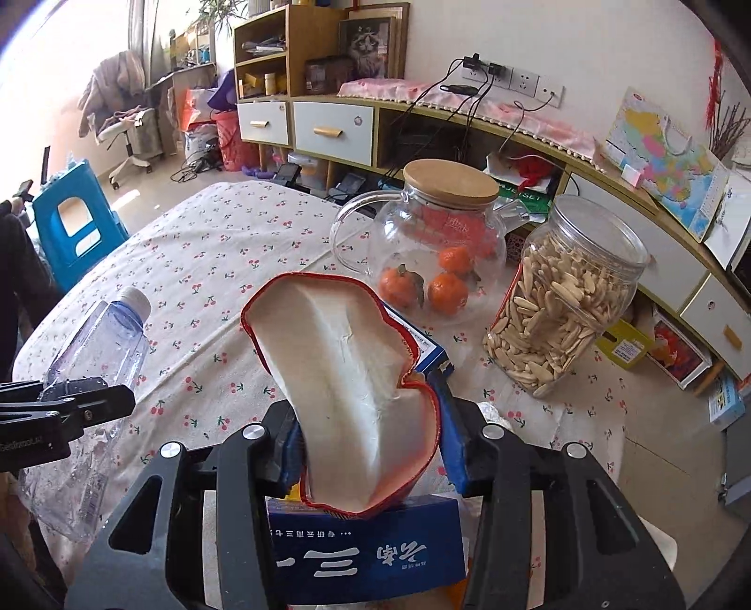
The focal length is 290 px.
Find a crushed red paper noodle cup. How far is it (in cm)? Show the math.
Pixel: (348, 390)
Edge pixels: (293, 406), (416, 361)
Size in the image = sqrt((416 - 293)^2 + (406 - 361)^2) = 131 px
Real size ≈ 4.7 cm
Distance = focal length * real size / size in the image = 290 * 4.7 / 131 = 10.4 cm
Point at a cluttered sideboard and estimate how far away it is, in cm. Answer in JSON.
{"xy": [329, 122], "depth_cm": 81.1}
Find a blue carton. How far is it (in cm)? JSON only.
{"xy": [366, 554], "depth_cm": 10.4}
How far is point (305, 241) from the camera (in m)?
0.345
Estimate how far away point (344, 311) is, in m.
0.109
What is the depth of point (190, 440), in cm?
18.2
